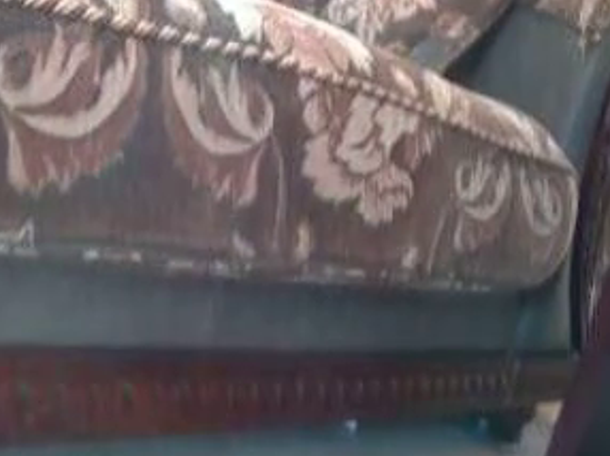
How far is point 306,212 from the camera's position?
2.532ft

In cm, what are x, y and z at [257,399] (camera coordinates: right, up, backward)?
(-6.4, -17.0, -90.4)

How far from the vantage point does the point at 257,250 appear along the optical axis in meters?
0.735

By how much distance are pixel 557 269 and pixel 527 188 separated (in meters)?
0.272

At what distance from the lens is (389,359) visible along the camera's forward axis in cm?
108.4

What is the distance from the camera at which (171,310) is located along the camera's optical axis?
798 mm

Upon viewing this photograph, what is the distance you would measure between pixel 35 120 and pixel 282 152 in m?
0.264

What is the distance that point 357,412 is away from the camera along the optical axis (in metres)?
1.044

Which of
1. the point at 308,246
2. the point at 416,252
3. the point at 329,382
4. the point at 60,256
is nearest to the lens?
the point at 60,256

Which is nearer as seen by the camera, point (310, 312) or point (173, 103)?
point (173, 103)

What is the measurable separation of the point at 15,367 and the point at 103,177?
200 millimetres

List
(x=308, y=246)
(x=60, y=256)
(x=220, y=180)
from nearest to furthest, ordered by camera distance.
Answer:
1. (x=60, y=256)
2. (x=220, y=180)
3. (x=308, y=246)

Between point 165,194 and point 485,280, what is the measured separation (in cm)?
54.9

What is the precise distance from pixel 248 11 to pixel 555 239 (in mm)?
641

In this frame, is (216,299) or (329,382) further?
(329,382)

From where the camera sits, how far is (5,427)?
0.691 m

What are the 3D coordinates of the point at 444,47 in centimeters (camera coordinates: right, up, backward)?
(24.9, 24.1, -128.4)

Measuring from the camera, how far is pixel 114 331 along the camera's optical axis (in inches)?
29.91

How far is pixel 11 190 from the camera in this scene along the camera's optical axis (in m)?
0.562

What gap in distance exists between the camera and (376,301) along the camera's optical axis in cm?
101.0

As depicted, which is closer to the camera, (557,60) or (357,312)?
(357,312)

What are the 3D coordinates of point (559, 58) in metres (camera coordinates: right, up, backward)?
(0.453, 0.225, -1.281)

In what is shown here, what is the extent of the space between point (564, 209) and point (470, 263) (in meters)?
0.249
